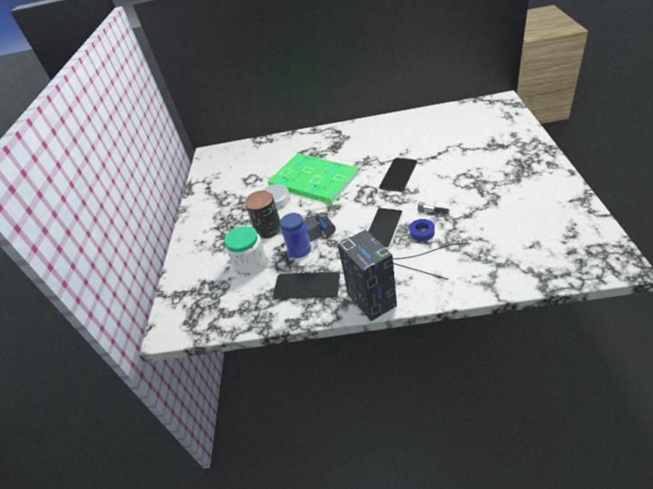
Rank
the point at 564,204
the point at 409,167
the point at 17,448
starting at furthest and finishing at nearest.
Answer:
the point at 17,448, the point at 409,167, the point at 564,204

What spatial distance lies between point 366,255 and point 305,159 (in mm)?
622

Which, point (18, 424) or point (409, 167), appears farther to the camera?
point (18, 424)

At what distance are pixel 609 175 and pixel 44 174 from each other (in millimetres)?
2171

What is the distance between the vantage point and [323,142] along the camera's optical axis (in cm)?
151.2

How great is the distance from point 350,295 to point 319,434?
2.110 ft

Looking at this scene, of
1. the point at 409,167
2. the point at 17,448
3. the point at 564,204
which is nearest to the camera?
the point at 564,204

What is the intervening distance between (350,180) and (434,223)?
0.974 feet

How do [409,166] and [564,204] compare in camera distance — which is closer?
[564,204]

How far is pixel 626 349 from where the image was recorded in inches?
58.10

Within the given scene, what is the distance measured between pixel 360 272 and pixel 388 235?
0.283 meters

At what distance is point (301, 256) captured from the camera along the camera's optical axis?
1.132m

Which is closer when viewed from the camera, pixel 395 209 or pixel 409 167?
pixel 395 209

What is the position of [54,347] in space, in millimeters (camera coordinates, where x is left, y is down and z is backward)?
(1117, 423, -1876)

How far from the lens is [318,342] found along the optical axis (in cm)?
168.3

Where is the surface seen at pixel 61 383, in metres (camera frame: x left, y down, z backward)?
(1.013, 0.530, -1.740)

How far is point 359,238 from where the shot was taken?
3.036 ft

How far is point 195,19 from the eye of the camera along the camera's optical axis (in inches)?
52.74

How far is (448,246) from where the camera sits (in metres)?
1.087

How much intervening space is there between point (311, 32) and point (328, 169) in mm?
418

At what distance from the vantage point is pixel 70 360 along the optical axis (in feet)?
5.947

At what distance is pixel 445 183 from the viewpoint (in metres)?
1.257

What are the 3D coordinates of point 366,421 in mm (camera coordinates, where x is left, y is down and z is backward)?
(-124, 557, -1441)
